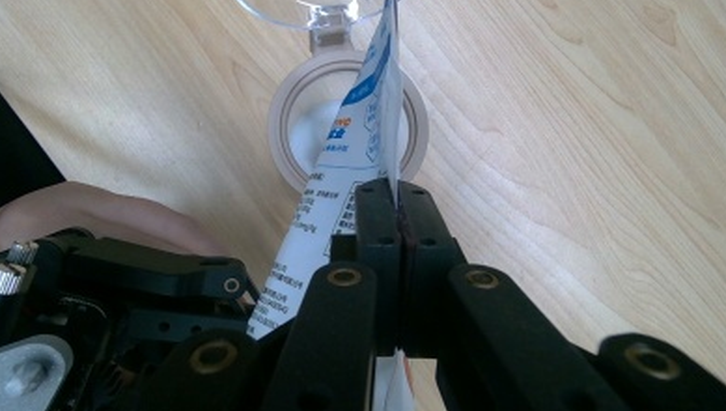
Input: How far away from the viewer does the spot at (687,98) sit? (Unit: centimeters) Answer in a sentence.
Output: That's 31.6cm.
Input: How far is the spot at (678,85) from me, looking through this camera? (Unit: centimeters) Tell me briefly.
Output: Depth: 31.6cm.
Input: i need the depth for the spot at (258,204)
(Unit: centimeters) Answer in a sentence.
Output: It's 28.2cm away.
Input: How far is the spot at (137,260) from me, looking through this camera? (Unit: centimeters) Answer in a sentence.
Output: It's 12.4cm away.
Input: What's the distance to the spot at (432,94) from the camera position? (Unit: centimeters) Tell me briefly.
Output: Estimated at 29.7cm.
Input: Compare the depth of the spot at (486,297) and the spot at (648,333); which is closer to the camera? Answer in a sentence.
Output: The spot at (486,297) is nearer the lens.
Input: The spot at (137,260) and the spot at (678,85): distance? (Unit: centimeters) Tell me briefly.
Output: Around 38.5cm.
